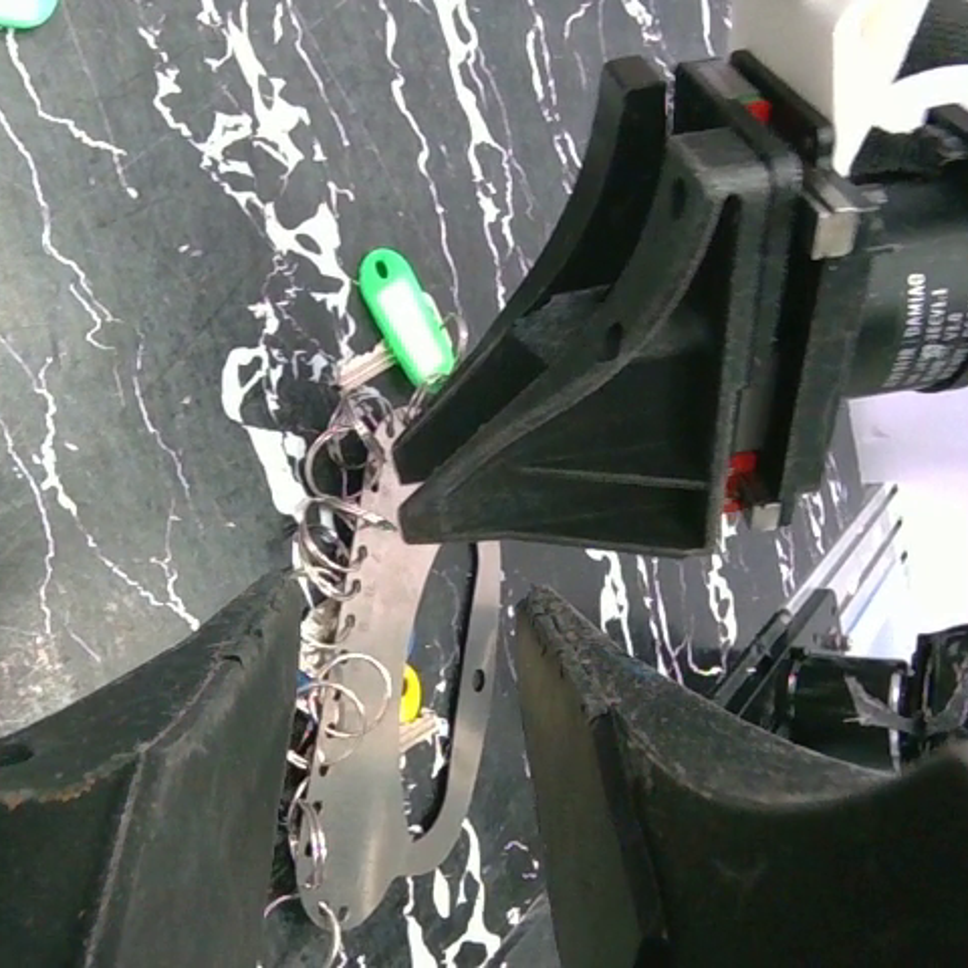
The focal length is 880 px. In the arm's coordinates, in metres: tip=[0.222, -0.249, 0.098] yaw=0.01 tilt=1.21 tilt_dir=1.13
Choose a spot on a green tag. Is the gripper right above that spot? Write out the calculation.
Green tag: pixel (406, 317)
Going straight down, the gripper lands at: (135, 597)
Error right in the picture ≈ 0.083 m
Error up in the picture ≈ 0.087 m
Picture right, in the arm's axes = (cos(yaw), sin(yaw)) = (cos(0.01), sin(0.01)) = (1.000, 0.010)
Picture up, in the arm's axes = (-sin(yaw), cos(yaw)) = (-0.010, 1.000)
Move = error right × picture right + error up × picture up = 0.083 × (1.000, 0.010) + 0.087 × (-0.010, 1.000) = (0.082, 0.088) m
Goal = tip + move = (0.222, -0.249) + (0.082, 0.088) = (0.304, -0.161) m
Length of the move = √(0.082² + 0.088²) = 0.120 m
Lined up (within 0.02 m)? 0.120 ≥ 0.02, so no
